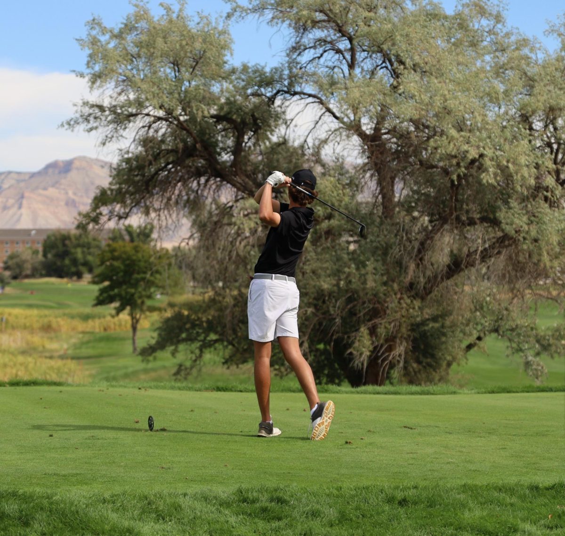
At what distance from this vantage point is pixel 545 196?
18547 millimetres

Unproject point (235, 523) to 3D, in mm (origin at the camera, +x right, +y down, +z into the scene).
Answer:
(-242, 1303, 3953)

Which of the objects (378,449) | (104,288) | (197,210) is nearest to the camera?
(378,449)

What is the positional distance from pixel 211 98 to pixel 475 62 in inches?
279

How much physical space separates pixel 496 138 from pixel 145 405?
1173cm

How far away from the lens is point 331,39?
72.1 ft

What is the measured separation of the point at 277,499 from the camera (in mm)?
4238

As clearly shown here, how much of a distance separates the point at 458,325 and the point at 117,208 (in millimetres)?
10763

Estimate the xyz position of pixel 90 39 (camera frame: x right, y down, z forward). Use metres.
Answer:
(-5.18, -6.16, 20.91)

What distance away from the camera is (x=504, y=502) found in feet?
14.2

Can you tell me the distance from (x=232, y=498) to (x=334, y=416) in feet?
12.5

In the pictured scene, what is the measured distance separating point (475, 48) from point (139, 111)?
918cm

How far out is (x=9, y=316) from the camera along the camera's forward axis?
57625 mm

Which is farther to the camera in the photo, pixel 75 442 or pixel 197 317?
pixel 197 317

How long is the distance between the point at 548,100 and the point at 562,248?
3491 mm

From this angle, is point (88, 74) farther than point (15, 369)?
No

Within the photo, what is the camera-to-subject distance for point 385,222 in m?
20.2

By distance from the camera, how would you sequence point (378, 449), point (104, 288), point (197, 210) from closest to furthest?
1. point (378, 449)
2. point (197, 210)
3. point (104, 288)

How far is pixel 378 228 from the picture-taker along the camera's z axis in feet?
66.5

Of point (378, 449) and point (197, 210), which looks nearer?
point (378, 449)

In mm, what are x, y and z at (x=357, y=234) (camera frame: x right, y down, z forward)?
(1950, -873, 20234)

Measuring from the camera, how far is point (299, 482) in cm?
459

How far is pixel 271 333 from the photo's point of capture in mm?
6684
